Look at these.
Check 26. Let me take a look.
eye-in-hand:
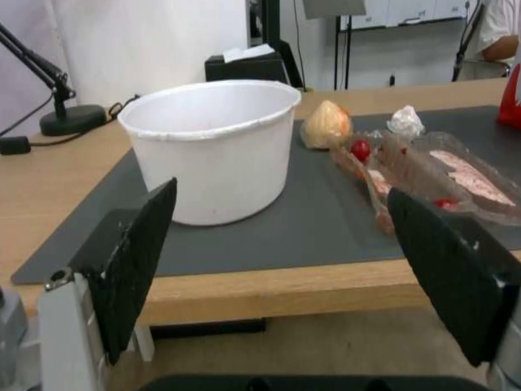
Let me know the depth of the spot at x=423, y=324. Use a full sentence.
The z-distance from the camera to the spot at x=423, y=324 is 1154 millimetres.
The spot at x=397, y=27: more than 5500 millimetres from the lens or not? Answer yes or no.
no
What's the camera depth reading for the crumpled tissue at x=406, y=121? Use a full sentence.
Looking through the camera, the crumpled tissue at x=406, y=121 is about 479 millimetres away.
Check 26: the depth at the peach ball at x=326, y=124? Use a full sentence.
The range from the camera to the peach ball at x=326, y=124 is 452 millimetres.
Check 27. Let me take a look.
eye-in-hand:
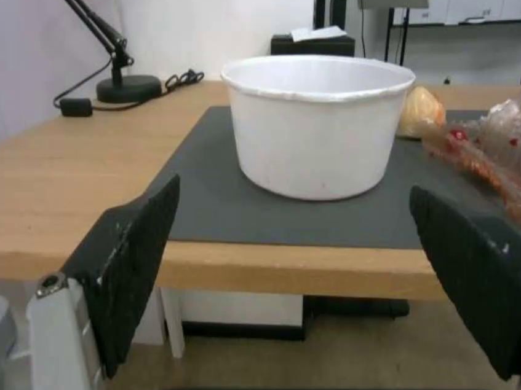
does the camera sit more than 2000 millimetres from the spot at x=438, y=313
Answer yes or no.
no
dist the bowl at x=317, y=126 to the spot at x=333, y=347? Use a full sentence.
The straight-line distance between the bowl at x=317, y=126 and the spot at x=333, y=347 is 1025 millimetres.
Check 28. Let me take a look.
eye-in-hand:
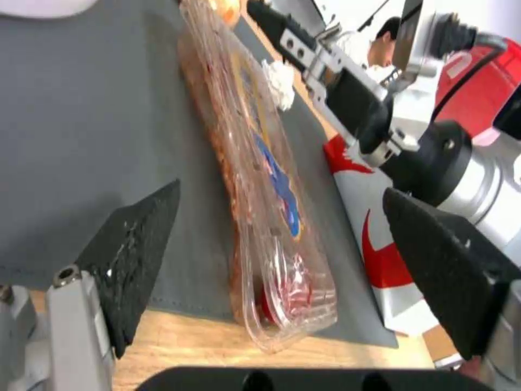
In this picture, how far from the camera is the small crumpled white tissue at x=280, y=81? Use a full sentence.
The depth of the small crumpled white tissue at x=280, y=81 is 368 millimetres.
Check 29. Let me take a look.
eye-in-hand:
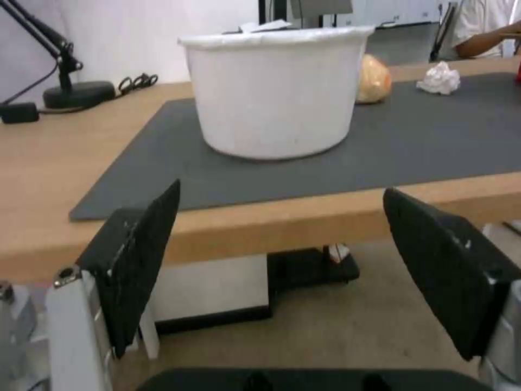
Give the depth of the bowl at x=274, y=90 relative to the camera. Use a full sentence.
The bowl at x=274, y=90 lies at roughly 239 millimetres from the camera.
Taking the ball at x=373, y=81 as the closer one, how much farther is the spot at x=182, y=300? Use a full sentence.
The depth of the spot at x=182, y=300 exceeds that of the ball at x=373, y=81 by 645 millimetres.
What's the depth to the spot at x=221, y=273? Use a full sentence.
The spot at x=221, y=273 lies at roughly 1041 millimetres from the camera.
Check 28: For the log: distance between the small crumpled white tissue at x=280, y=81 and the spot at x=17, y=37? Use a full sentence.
As the crow flies, the small crumpled white tissue at x=280, y=81 to the spot at x=17, y=37 is 291 millimetres.
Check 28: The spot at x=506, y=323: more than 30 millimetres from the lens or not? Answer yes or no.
yes
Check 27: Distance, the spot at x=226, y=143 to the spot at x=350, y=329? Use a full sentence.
The segment joining the spot at x=226, y=143 and the spot at x=350, y=329 has a length of 974 millimetres.
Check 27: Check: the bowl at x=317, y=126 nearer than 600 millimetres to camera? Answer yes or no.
yes
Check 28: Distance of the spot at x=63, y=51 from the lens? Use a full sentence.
In camera coordinates, the spot at x=63, y=51 has a depth of 135 millimetres.
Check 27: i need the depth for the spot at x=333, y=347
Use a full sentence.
The spot at x=333, y=347 sits 1147 millimetres from the camera.
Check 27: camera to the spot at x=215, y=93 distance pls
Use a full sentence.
The spot at x=215, y=93 sits 737 millimetres from the camera.
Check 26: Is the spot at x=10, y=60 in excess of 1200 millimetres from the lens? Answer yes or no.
no
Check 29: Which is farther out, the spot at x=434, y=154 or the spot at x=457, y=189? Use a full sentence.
Between the spot at x=434, y=154 and the spot at x=457, y=189, the more distant from the lens is the spot at x=434, y=154.
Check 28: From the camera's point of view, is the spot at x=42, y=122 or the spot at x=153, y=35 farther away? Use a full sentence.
Measured from the camera, the farther of the spot at x=153, y=35 and the spot at x=42, y=122 is the spot at x=153, y=35.
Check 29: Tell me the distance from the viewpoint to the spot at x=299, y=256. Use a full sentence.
The spot at x=299, y=256 is at a depth of 1328 millimetres.
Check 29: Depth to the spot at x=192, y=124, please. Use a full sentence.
From the lens, the spot at x=192, y=124 is about 410 millimetres away.
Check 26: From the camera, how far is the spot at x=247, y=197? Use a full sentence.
The spot at x=247, y=197 has a depth from the camera of 315 millimetres.
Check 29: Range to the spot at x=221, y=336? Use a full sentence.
The camera depth at the spot at x=221, y=336 is 1080 millimetres.
